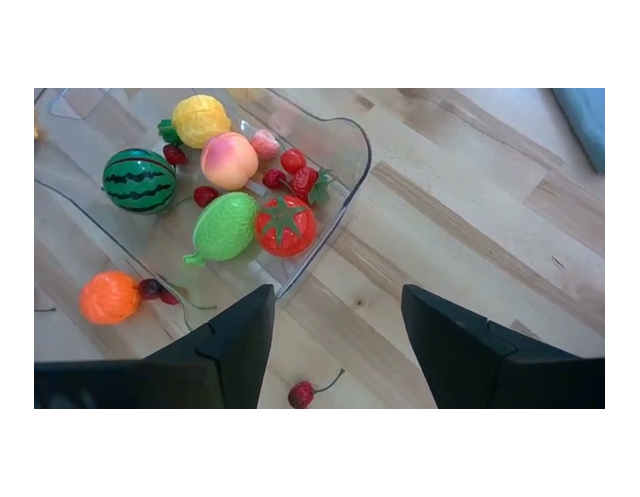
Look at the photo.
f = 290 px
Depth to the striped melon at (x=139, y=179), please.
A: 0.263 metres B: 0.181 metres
A
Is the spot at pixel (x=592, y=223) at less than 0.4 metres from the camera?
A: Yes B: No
A
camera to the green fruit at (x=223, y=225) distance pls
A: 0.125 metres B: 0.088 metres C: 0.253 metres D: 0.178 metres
C
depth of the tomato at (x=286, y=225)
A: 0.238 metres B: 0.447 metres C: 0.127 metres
A
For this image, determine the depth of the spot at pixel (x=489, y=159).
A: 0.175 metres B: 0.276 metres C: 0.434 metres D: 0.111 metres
B
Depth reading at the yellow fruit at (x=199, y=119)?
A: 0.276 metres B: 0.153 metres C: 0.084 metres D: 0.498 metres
A
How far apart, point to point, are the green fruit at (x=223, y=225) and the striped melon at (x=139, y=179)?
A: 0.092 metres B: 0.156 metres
A
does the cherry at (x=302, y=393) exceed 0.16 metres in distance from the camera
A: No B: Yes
B
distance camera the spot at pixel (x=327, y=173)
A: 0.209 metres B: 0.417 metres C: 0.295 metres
C
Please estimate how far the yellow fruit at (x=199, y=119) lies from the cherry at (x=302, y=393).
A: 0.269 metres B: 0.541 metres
A
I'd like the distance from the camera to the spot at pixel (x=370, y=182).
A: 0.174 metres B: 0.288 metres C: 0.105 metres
B
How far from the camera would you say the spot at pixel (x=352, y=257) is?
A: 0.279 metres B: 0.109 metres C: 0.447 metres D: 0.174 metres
A
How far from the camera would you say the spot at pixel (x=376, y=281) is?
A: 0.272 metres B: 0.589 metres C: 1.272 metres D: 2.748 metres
A
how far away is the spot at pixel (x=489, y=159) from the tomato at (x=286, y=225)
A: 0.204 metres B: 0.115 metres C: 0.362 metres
A
